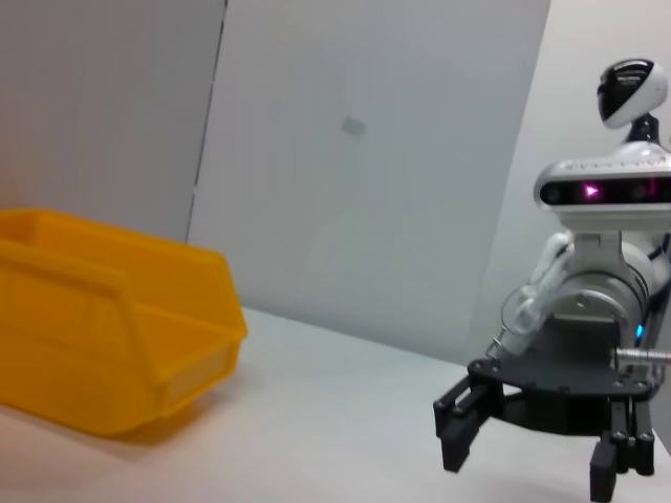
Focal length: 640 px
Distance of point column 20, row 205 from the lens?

Roughly 556mm.

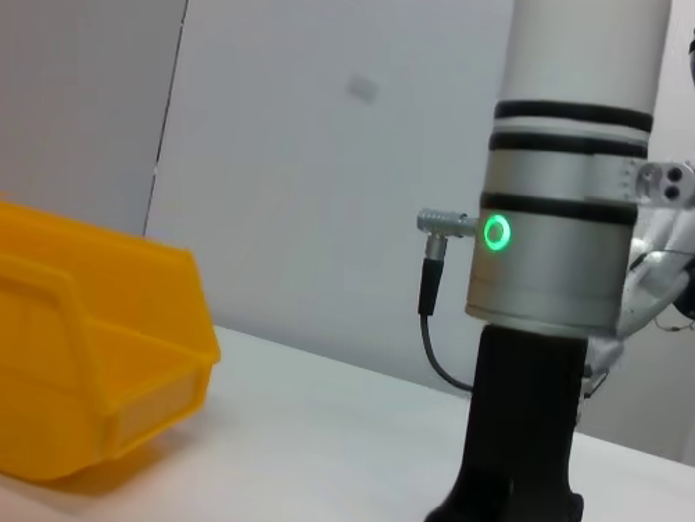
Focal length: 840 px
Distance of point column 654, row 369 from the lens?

Roughly 2289mm.

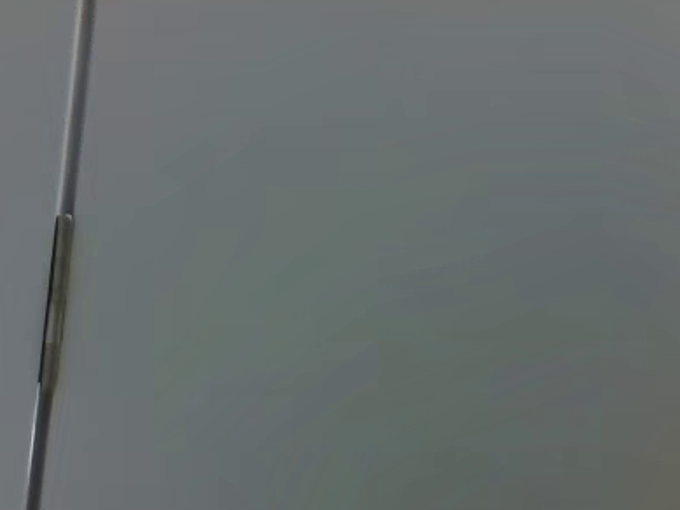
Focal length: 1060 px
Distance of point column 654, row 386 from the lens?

Roughly 331mm.

